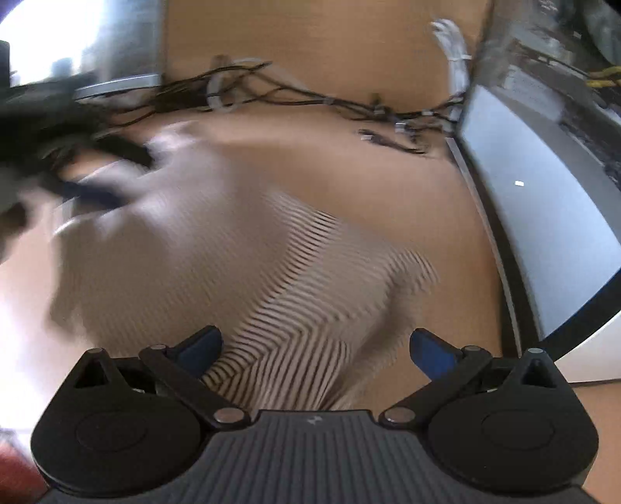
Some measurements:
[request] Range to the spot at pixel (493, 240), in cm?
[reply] 23.8 cm, roughly.
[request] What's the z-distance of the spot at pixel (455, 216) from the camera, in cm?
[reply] Roughly 30.6 cm from the viewpoint.
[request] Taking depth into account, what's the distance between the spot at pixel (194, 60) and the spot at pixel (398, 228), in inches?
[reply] That's roughly 16.7 in.
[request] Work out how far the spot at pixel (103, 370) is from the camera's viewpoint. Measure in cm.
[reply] I'd say 6.3 cm.
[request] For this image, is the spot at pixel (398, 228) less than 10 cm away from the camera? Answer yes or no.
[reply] no
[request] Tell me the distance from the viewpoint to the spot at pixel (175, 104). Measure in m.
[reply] Close to 0.375 m.
